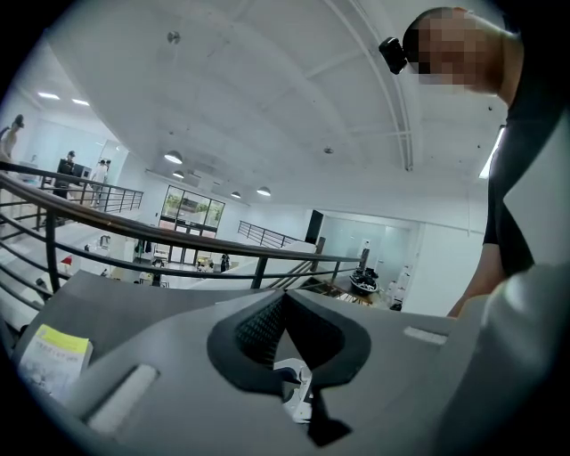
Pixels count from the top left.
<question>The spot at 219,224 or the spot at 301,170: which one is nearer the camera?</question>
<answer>spot at 301,170</answer>
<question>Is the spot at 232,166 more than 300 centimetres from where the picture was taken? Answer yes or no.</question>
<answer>yes</answer>
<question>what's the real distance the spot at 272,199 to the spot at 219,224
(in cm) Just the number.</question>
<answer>335</answer>
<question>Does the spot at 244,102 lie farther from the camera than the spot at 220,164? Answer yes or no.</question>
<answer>no</answer>
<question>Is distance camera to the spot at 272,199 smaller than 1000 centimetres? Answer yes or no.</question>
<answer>yes</answer>
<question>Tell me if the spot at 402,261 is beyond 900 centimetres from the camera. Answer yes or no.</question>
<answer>no</answer>
